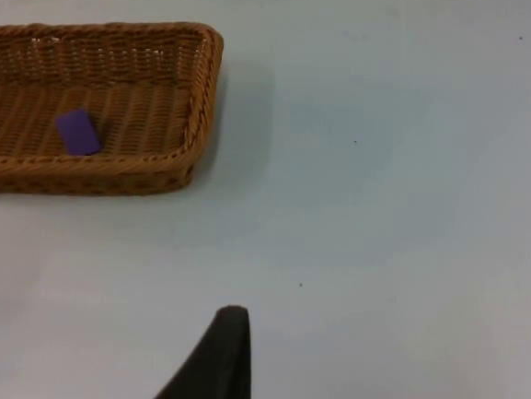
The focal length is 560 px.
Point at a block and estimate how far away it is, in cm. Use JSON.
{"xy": [77, 133], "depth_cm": 52.0}
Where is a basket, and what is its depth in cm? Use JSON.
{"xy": [205, 95], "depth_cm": 50.1}
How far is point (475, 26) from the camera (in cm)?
65.9
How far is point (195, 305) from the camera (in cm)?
42.3
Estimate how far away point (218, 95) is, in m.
0.589
